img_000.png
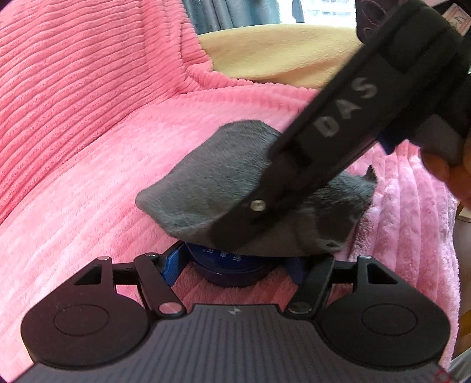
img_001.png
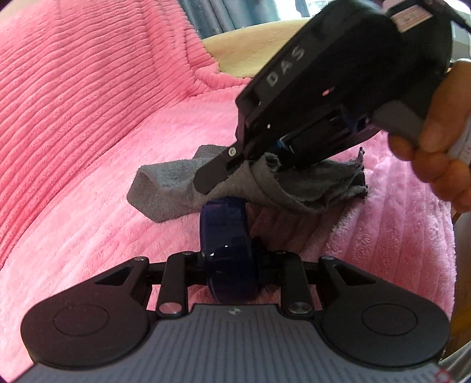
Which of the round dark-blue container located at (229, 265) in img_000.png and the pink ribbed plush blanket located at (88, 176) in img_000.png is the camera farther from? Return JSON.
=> {"answer": "pink ribbed plush blanket"}
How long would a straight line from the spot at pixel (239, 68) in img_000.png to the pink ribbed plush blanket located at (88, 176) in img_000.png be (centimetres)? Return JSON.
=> {"answer_cm": 38.6}
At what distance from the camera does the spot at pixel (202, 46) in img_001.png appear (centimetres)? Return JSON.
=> {"answer_cm": 45.6}
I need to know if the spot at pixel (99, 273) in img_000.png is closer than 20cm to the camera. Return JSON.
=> {"answer": true}
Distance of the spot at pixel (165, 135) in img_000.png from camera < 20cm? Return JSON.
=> {"answer": false}
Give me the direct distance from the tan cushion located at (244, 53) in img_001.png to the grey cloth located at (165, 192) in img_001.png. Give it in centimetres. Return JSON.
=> {"answer_cm": 43.1}
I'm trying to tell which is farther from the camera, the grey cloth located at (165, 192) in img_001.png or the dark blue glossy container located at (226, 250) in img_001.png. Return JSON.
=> {"answer": "grey cloth"}
